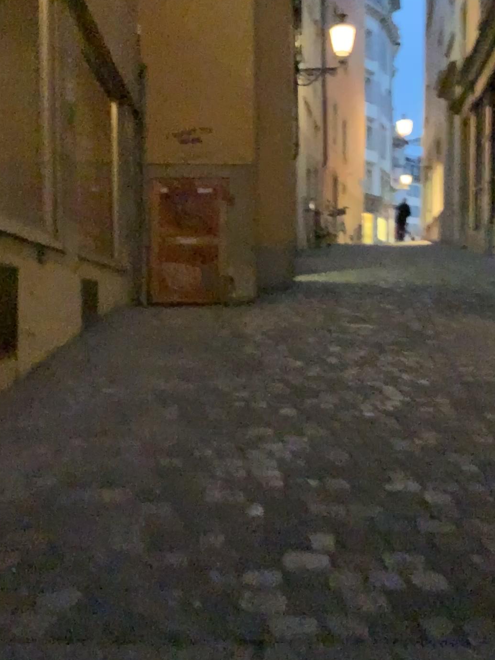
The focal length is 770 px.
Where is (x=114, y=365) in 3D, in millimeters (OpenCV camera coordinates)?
(-728, 197, 4238)

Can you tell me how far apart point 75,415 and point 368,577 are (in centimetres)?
178

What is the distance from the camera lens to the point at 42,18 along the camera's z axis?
466 centimetres

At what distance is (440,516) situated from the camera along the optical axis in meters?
2.12

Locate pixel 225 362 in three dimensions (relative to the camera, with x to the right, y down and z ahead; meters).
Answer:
(-0.13, 0.19, 4.43)

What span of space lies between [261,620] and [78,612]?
38cm

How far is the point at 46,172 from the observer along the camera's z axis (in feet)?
15.6

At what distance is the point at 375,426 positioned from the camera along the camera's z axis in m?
3.03

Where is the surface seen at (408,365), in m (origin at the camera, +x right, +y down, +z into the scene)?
(0.91, 0.20, 4.31)

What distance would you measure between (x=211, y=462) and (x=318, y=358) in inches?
79.8

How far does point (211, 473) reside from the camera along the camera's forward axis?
2.50 m

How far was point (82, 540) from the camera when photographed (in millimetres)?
1968

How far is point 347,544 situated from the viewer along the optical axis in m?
1.94

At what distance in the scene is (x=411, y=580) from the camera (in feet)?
5.66

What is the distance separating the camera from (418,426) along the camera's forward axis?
3.04m
